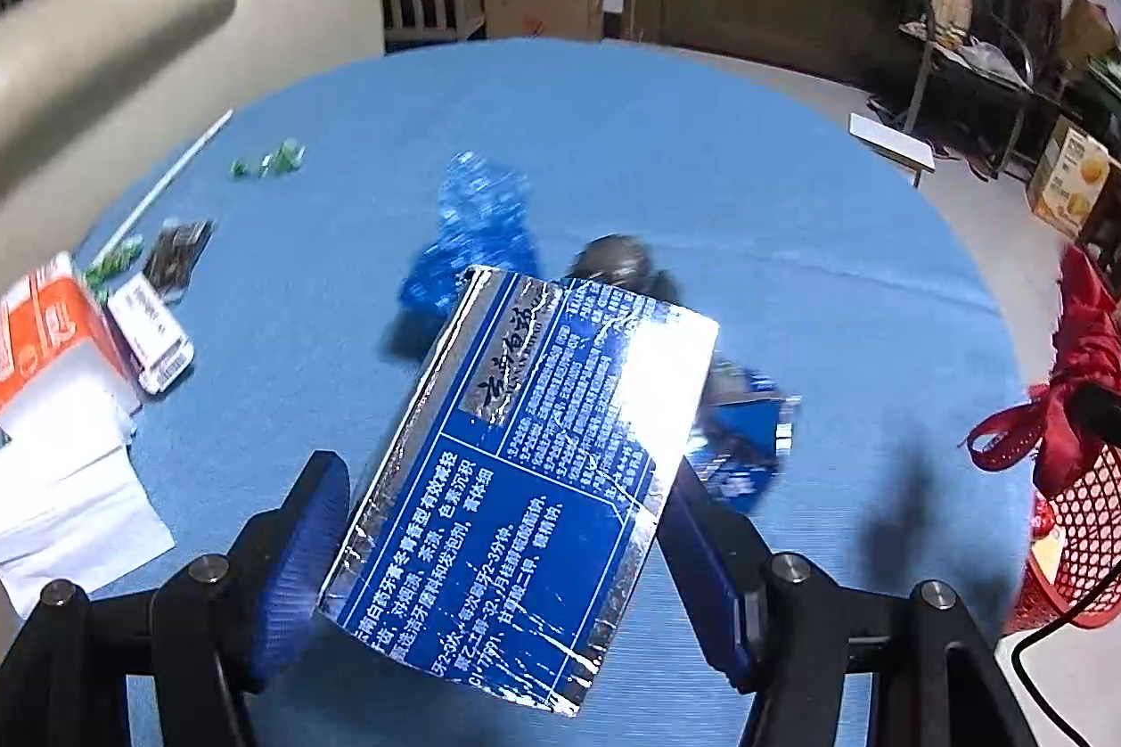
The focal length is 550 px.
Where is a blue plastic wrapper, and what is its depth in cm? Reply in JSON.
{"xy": [481, 196], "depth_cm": 32.3}
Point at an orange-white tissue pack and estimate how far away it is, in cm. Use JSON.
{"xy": [50, 340], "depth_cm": 25.2}
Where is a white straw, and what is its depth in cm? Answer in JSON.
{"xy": [224, 119], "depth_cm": 58.6}
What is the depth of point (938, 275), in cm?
34.5
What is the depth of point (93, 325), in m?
0.286
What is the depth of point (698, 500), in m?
0.095
